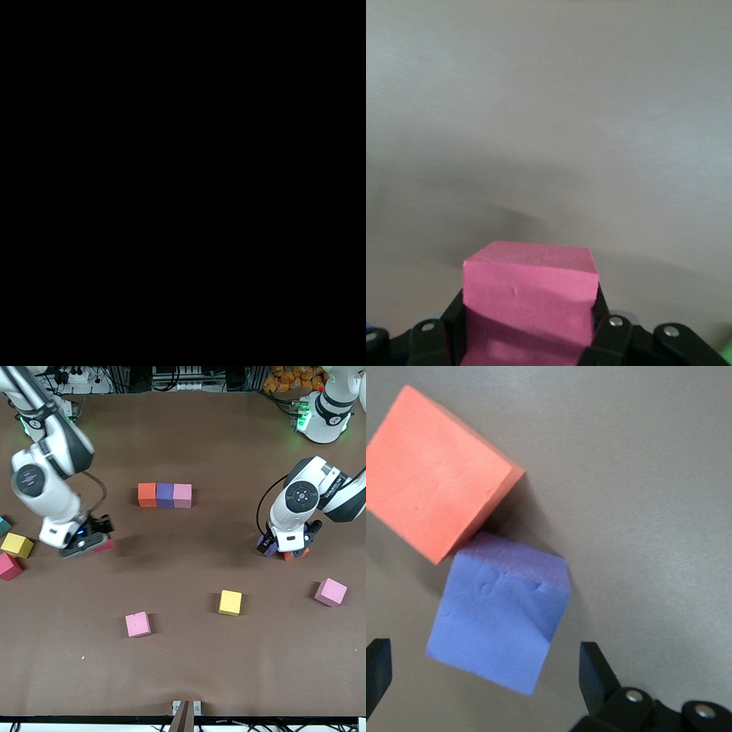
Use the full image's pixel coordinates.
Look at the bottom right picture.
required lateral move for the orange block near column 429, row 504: left
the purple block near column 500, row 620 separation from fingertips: 2.4cm
